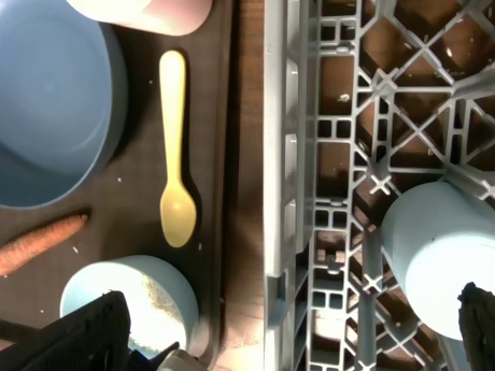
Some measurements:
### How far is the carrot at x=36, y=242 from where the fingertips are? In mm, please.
I estimate 323 mm.

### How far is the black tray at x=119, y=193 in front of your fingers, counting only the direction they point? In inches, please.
Approx. 8.4 in.

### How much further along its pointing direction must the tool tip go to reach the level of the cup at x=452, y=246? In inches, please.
About 2.5 in.

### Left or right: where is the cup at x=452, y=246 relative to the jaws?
Should be right.

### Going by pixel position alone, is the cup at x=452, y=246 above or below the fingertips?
In the photo, the cup at x=452, y=246 is above the fingertips.

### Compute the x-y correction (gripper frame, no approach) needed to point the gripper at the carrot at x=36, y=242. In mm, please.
The sideways and vertical offset from the gripper's axis to the carrot at x=36, y=242 is 233 mm to the left and 104 mm down.

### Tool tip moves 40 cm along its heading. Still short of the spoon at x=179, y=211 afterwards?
No.

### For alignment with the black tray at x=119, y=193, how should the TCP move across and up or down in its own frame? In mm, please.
Move 152 mm to the left and 60 mm down.

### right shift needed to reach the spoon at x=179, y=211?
No.

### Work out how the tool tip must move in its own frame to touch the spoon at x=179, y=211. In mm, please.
The hand-frame displacement from the fingertips to the spoon at x=179, y=211 is 93 mm to the left, 67 mm down and 191 mm forward.

